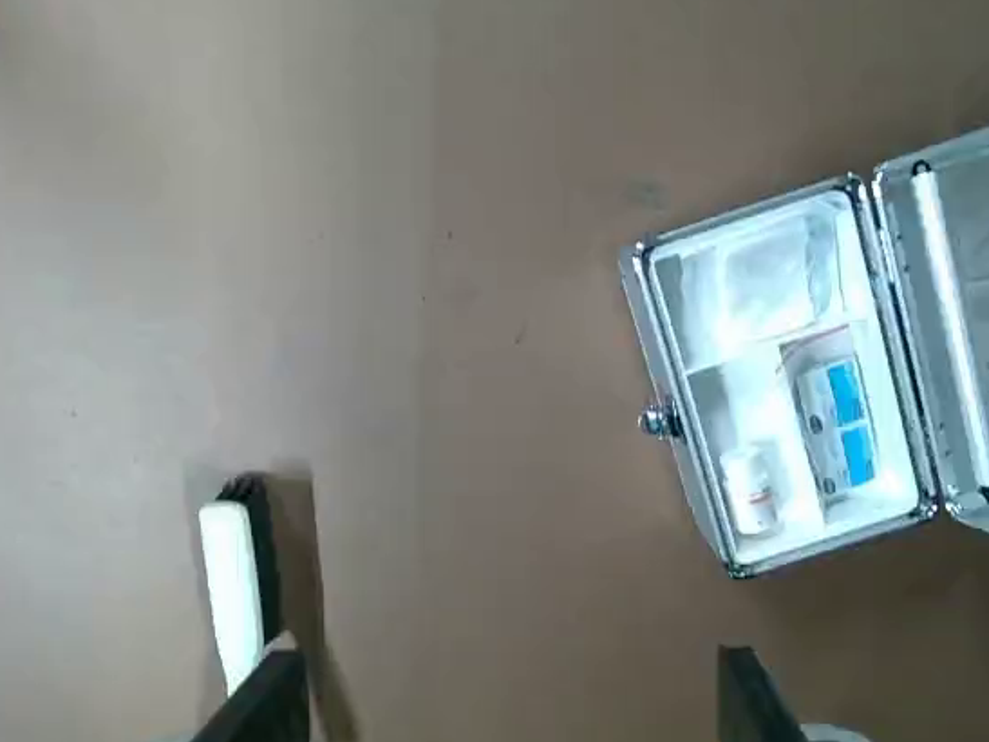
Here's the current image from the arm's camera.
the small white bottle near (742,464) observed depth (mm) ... 504
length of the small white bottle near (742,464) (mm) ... 62
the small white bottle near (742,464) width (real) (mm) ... 31
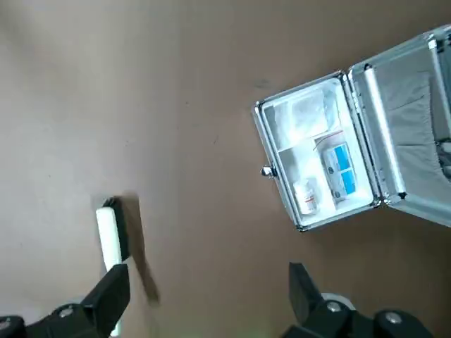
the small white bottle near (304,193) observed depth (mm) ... 500
